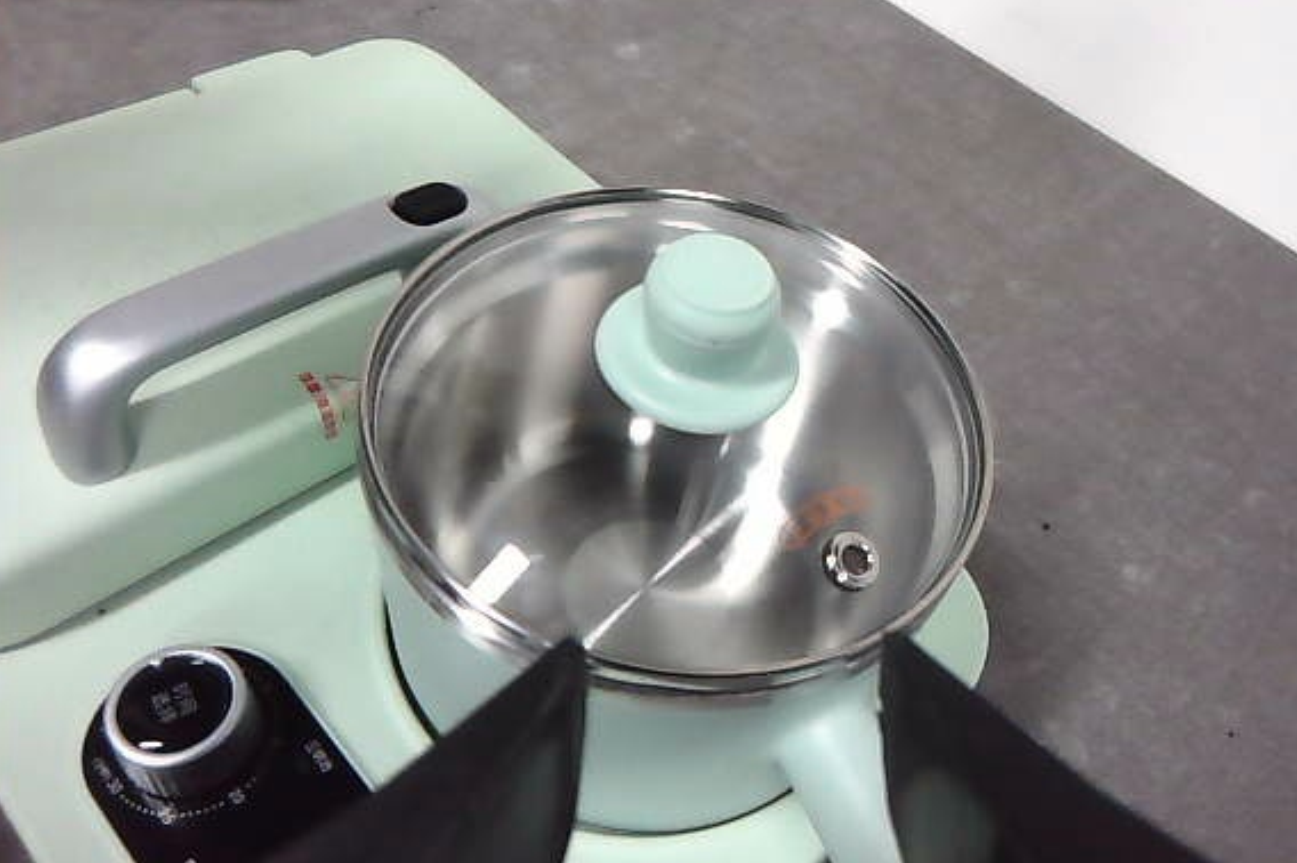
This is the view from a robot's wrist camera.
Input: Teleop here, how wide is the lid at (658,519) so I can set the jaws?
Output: Roughly 6.2 in.
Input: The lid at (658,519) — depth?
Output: Roughly 12.4 in.
